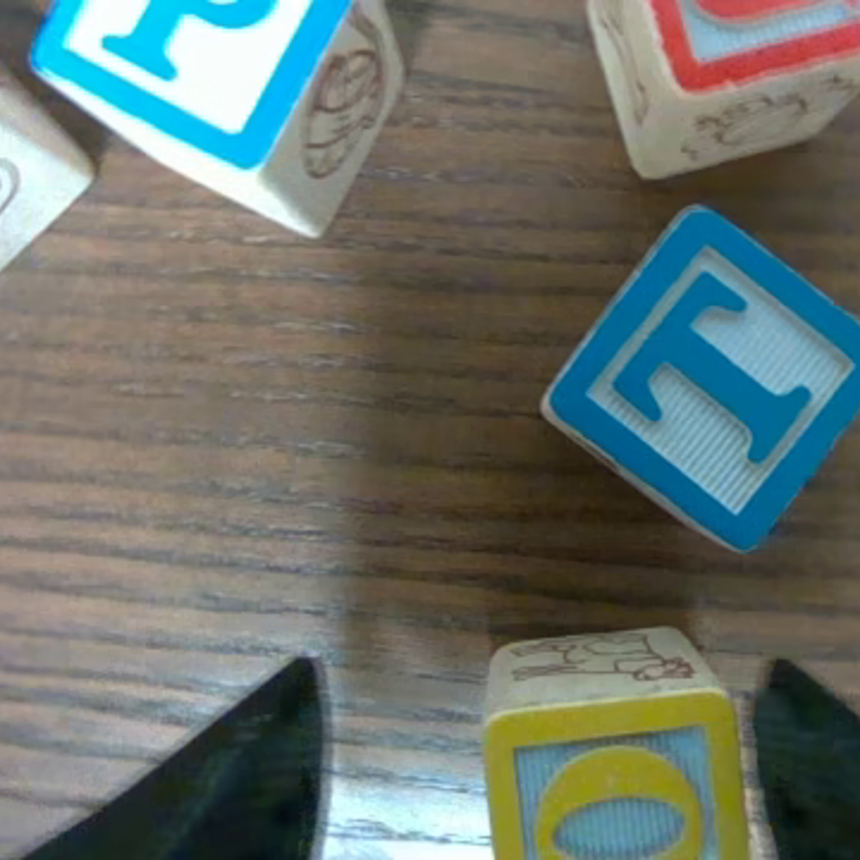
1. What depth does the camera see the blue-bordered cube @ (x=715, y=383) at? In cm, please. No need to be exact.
Approx. 9cm
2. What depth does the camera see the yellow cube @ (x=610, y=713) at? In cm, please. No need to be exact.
Approx. 9cm
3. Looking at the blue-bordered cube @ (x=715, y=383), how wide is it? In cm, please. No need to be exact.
Approx. 3cm
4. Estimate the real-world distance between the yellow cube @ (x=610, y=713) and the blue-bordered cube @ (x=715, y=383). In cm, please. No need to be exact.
Approx. 4cm
